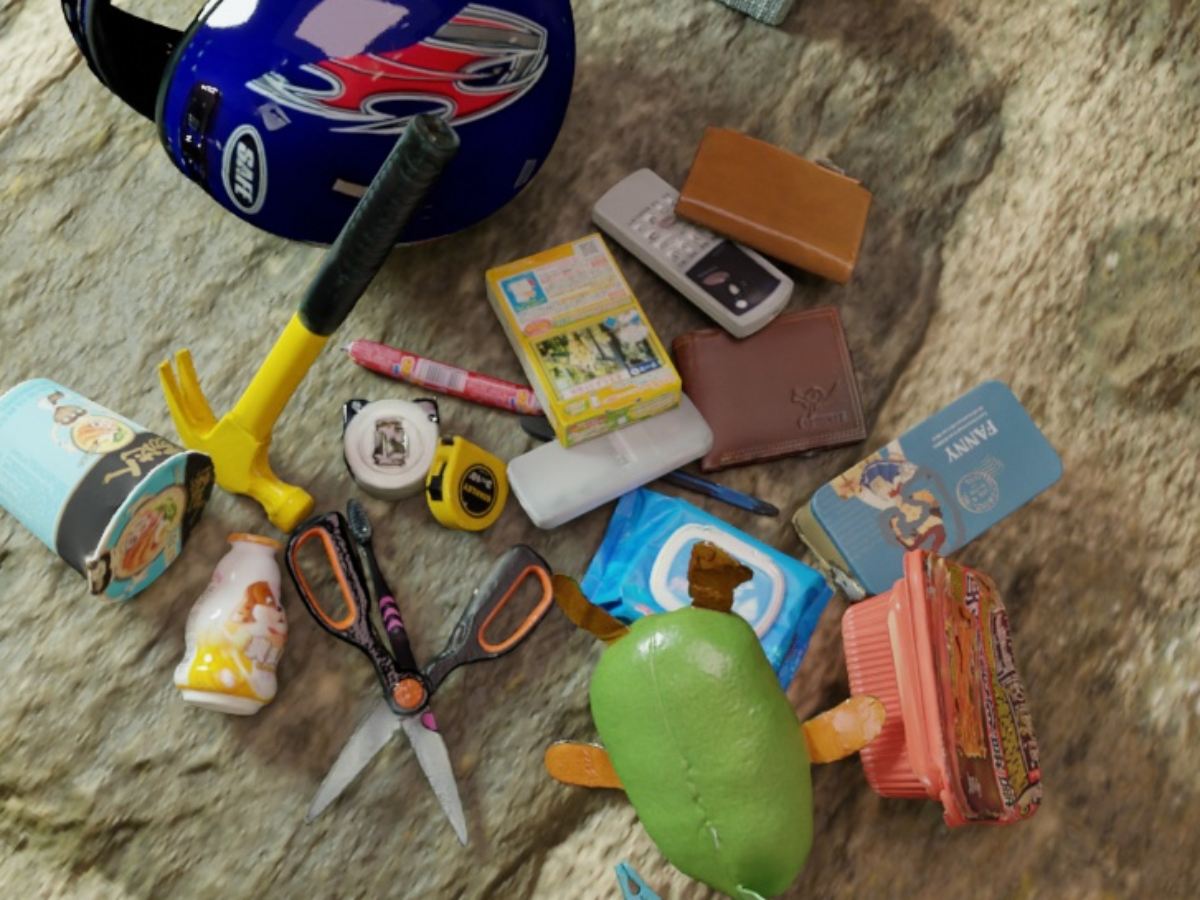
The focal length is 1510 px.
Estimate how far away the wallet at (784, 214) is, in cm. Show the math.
Edges: (690, 166), (862, 238)
True span parallel to the image plane ≈ 13.2 cm
Span in pixels = sqrt((862 - 690)^2 + (238 - 166)^2) = 186 px
Depth = focal length * true span / span in pixels = 1510 * 13.2 / 186 = 107.2 cm
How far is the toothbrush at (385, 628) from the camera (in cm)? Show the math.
Edges: (346, 504), (428, 729)
True span parallel to the image plane ≈ 15.5 cm
Span in pixels = sqrt((428 - 346)^2 + (729 - 504)^2) = 239 px
Depth = focal length * true span / span in pixels = 1510 * 15.5 / 239 = 97.9 cm
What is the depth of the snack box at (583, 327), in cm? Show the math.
Edges: (541, 251), (625, 427)
True span parallel to the image plane ≈ 13.1 cm
Span in pixels = sqrt((625 - 541)^2 + (427 - 251)^2) = 195 px
Depth = focal length * true span / span in pixels = 1510 * 13.1 / 195 = 101.4 cm
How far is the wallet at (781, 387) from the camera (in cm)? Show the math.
Edges: (683, 390), (851, 356)
True span parallel to the image plane ≈ 11.9 cm
Span in pixels = sqrt((851 - 683)^2 + (390 - 356)^2) = 171 px
Depth = focal length * true span / span in pixels = 1510 * 11.9 / 171 = 105.1 cm
